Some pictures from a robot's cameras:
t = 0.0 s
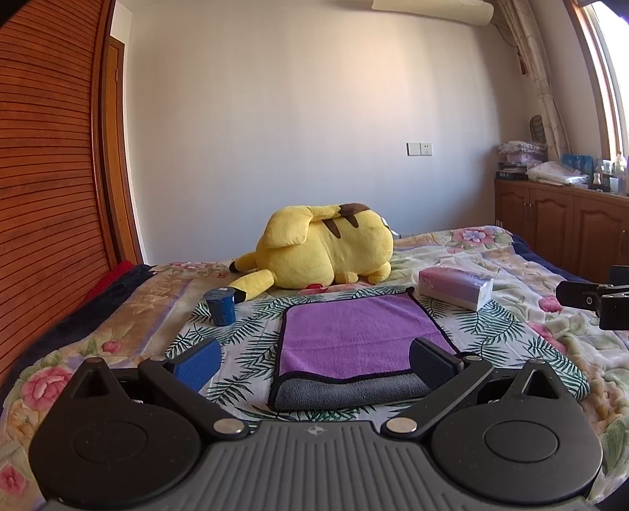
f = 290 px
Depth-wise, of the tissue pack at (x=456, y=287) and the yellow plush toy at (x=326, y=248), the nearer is the tissue pack.
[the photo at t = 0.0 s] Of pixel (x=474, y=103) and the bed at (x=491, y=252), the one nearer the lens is the bed at (x=491, y=252).
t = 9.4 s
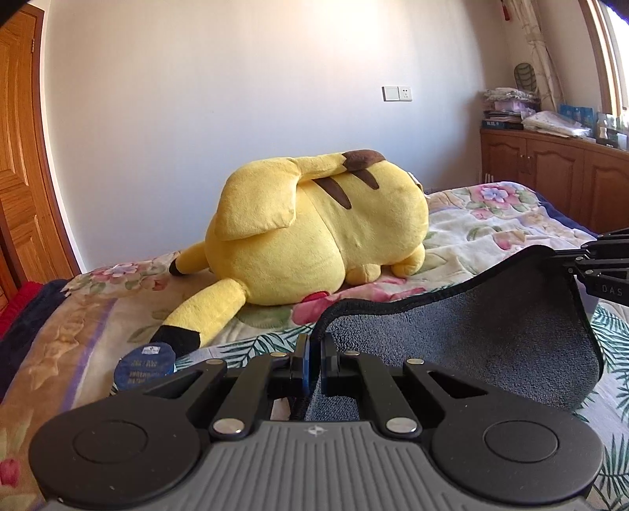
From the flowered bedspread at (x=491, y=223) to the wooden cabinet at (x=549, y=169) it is 904 millimetres.
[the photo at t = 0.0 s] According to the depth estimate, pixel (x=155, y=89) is 1432 millimetres from the camera.
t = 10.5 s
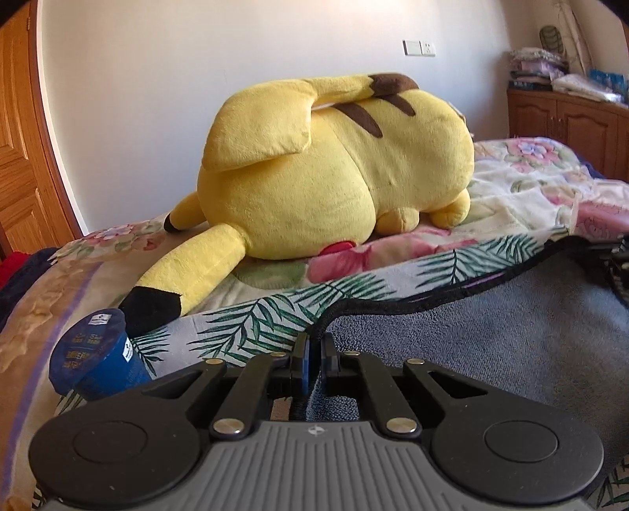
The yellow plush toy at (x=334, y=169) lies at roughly 309 millimetres from the camera.
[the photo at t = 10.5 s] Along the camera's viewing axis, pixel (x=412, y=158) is 327 millimetres out.
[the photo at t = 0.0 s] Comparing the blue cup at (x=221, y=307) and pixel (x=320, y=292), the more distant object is pixel (x=320, y=292).
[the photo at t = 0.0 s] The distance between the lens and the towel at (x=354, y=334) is 496 millimetres.
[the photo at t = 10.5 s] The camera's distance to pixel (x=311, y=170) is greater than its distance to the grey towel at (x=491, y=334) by 129 millimetres.
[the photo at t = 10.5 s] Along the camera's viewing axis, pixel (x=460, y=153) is 330 millimetres out.
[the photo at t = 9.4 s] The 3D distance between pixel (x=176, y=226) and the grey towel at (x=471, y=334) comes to 1457 millimetres.
